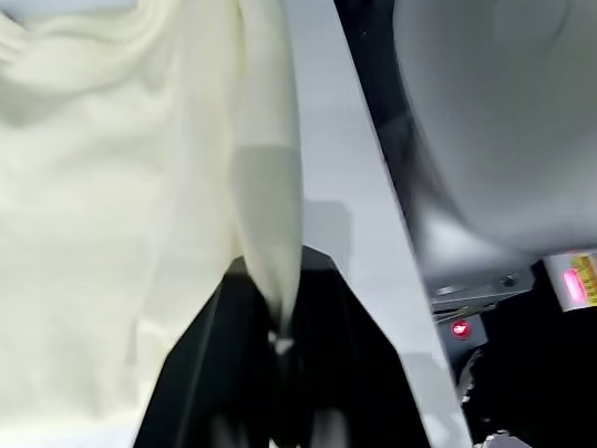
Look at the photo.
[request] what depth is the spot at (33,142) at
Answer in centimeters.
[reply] 18.8 cm, roughly.
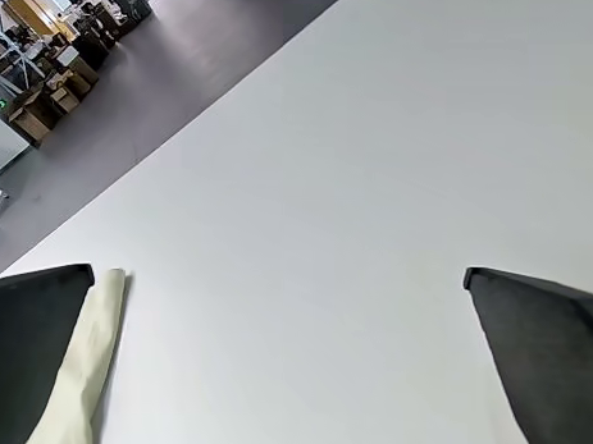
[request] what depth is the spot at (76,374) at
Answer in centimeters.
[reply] 28.7 cm, roughly.
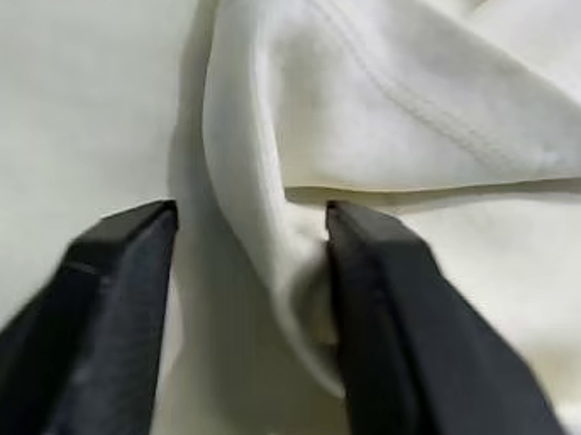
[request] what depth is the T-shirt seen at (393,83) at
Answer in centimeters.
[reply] 10.7 cm, roughly.
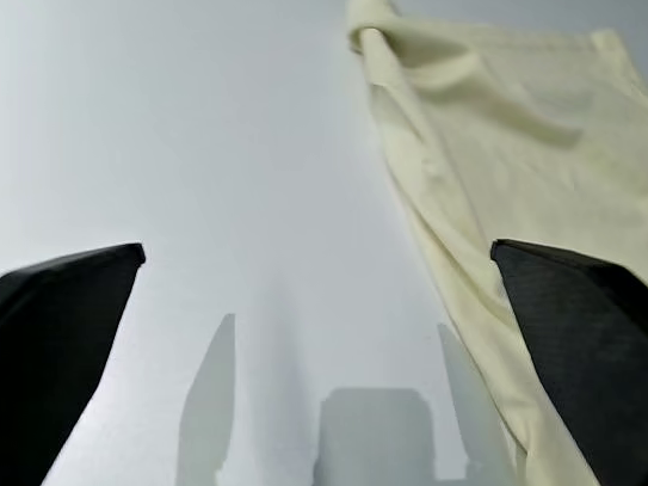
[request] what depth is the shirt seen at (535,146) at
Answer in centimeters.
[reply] 24.7 cm, roughly.
